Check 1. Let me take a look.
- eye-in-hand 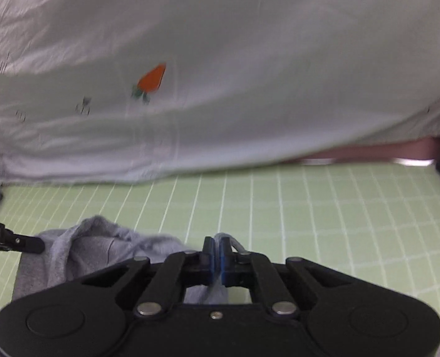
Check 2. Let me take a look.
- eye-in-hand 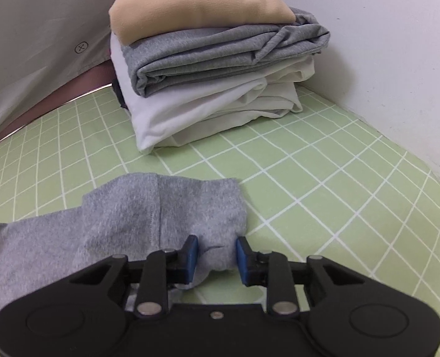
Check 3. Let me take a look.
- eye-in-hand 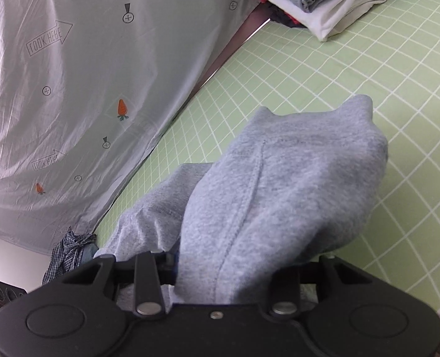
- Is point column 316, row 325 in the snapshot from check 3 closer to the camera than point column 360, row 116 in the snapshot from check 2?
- yes
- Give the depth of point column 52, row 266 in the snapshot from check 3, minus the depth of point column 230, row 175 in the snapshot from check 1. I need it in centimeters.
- 34 cm
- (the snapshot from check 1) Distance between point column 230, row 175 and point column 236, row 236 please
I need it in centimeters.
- ~11 cm
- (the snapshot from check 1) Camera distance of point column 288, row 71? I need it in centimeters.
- ~24 cm
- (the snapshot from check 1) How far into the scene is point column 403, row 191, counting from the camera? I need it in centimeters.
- ~27 cm
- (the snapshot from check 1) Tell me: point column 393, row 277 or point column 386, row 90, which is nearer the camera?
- point column 393, row 277
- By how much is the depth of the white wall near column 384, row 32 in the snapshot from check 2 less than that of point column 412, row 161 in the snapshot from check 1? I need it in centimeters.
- 10 cm
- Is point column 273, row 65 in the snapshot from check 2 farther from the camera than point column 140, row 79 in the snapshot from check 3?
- no
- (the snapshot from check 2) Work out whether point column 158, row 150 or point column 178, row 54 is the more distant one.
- point column 158, row 150
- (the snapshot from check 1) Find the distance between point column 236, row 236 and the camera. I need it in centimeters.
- ~27 cm
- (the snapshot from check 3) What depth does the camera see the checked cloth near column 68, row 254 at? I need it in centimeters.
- ~74 cm
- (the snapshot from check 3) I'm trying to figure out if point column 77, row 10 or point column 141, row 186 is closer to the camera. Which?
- point column 77, row 10
